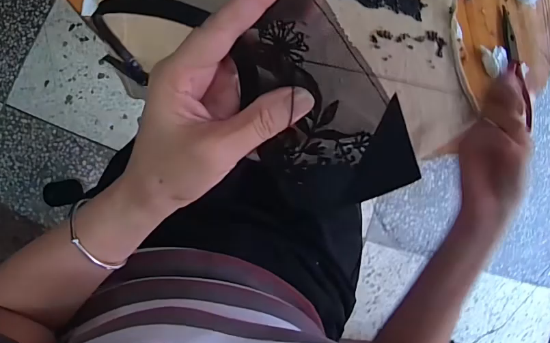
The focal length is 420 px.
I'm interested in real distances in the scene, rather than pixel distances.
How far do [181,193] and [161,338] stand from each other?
94 millimetres

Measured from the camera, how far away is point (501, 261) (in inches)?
51.02

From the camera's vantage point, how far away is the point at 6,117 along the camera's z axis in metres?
0.98

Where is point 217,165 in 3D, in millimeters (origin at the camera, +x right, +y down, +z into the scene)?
(-28, -3, 204)

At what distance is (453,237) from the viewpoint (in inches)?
13.84

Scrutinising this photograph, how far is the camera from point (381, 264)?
1200 mm

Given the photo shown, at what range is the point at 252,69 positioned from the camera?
0.22 meters

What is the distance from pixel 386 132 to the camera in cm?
22.3

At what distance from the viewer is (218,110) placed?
0.778 ft

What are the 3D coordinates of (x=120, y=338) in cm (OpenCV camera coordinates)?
(-8.4, 10.4, 22.6)

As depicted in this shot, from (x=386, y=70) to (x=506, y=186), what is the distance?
200 mm

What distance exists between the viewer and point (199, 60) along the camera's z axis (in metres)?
0.20

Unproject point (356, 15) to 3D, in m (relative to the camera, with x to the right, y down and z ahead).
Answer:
(0.100, -0.170, 0.450)

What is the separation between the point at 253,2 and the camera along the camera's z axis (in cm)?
18.5
